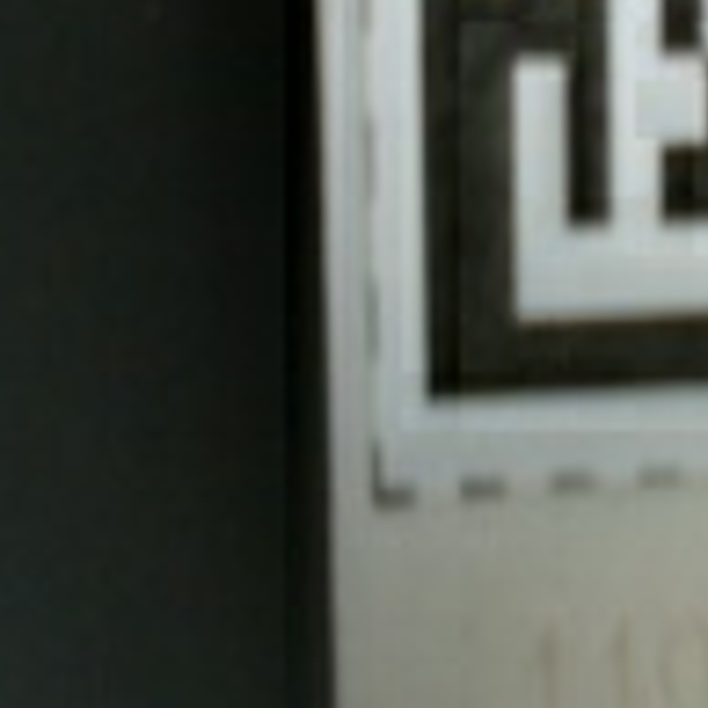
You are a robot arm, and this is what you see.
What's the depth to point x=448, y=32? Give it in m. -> 0.061 metres.
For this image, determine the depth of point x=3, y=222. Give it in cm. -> 9.9 centimetres.
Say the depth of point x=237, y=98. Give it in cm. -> 9.6 centimetres.
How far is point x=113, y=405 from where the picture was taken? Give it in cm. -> 10.0 centimetres.
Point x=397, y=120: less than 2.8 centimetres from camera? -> No.
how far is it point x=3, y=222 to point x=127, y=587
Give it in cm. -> 2.0 centimetres.
